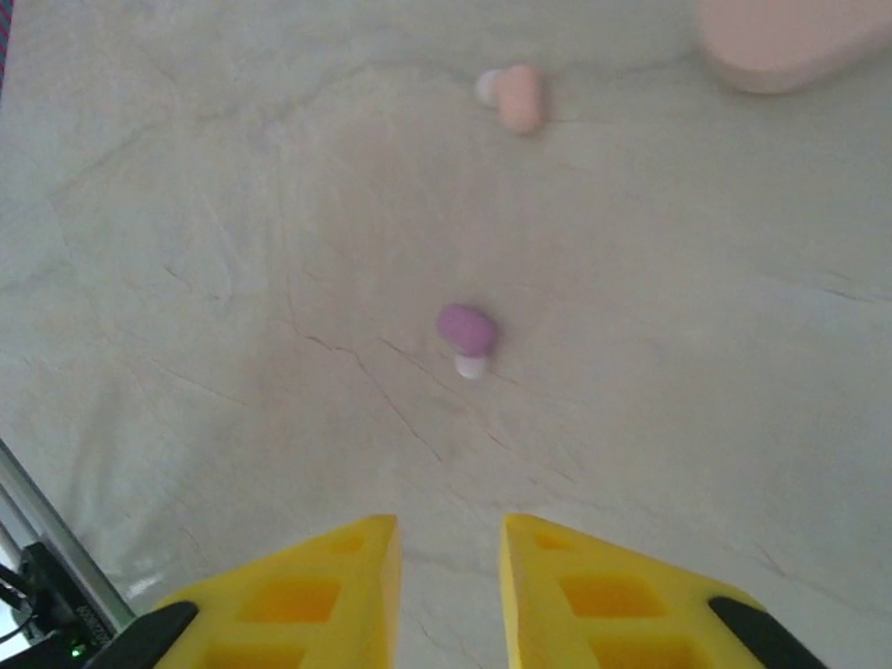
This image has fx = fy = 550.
In the tool frame, the salmon-pink case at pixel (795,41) is offset from the fingertips by 8 centimeters right, 8 centimeters up and 8 centimeters forward.
The forward distance from the fingertips along the gripper's axis to the pale pink earbud is 12 centimeters.
Going by the hand-eye camera, the hand must shift toward the pale pink earbud up.
